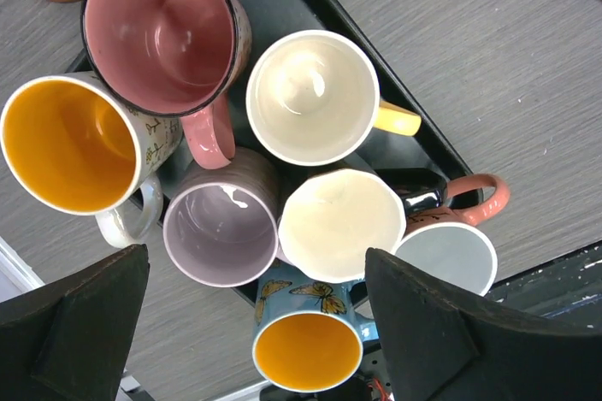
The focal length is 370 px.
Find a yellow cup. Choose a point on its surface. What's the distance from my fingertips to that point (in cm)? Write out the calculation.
Where the fingertips would meet: at (255, 252), depth ≈ 14.9 cm
Yellow cup: at (86, 149), depth ≈ 28.1 cm
Ahead = object depth - fingertip depth = 28.1 - 14.9 = 13.2 cm
Right of the fingertips ≈ -13.1 cm
Down from the fingertips ≈ -6.3 cm
Total distance = √(ahead² + right² + down²) = √(13.2² + (-13.1)² + (-6.3)²) = 19.6 cm
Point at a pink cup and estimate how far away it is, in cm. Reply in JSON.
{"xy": [169, 46], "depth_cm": 29.6}
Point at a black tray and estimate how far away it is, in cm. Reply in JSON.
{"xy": [280, 17], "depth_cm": 29.9}
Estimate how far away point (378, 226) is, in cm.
25.0
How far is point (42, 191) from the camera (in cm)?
24.3
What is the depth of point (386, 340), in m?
0.12
